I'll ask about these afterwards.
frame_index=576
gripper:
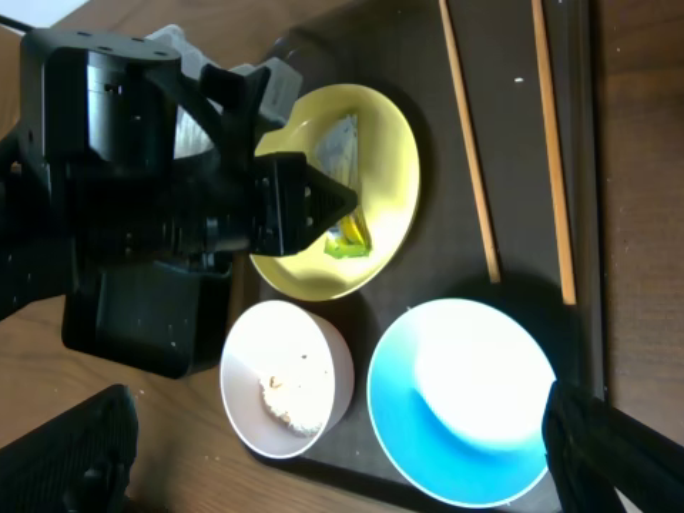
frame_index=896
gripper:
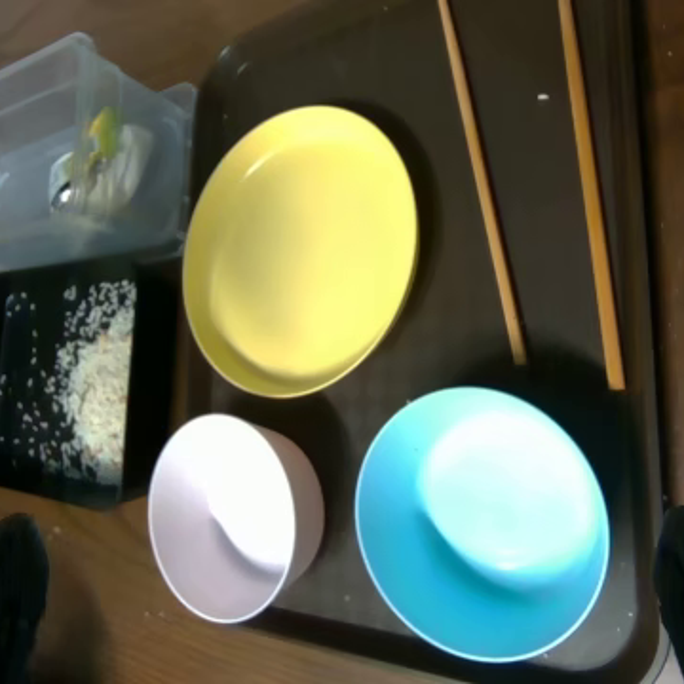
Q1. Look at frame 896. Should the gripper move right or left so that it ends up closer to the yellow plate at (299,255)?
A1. left

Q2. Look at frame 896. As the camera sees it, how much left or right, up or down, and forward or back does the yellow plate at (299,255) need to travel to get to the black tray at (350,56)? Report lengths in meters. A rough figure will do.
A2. 0.03 m to the right / 0.13 m up / 0.01 m back

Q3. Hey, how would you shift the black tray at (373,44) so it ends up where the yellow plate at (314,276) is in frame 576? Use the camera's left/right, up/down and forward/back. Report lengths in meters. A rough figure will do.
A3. 0.05 m to the left / 0.20 m down / 0.01 m forward

